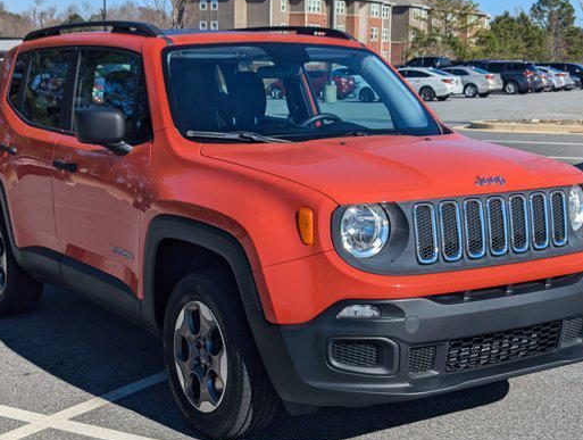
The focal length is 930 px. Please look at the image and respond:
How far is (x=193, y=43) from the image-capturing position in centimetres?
505

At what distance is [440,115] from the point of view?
30670 millimetres

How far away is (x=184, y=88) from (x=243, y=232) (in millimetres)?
1240

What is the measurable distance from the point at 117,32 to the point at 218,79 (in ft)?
3.25

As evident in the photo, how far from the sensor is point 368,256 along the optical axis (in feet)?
12.3

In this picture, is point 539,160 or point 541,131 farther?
point 541,131

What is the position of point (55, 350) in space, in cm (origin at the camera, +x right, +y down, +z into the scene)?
(-146, 81, 576)

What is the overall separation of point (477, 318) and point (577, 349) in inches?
29.2

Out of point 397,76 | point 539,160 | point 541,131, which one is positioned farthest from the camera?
point 541,131

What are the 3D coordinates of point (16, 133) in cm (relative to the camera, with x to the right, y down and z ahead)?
(-178, -56, 602)

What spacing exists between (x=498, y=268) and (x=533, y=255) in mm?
239

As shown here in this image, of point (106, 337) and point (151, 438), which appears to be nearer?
point (151, 438)

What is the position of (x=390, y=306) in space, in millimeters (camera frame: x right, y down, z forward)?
(391, 342, 3687)

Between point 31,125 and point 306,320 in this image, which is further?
point 31,125

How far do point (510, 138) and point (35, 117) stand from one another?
18.0 m

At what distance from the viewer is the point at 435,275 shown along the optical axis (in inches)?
149

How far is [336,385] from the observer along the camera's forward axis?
3.77m

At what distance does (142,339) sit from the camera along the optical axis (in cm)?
598

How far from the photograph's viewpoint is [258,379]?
4021 mm

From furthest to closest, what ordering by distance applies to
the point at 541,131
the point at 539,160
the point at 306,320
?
the point at 541,131, the point at 539,160, the point at 306,320

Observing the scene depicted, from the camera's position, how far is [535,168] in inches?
169

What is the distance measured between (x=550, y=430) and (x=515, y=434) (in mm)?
189

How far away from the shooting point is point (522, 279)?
3.99 metres
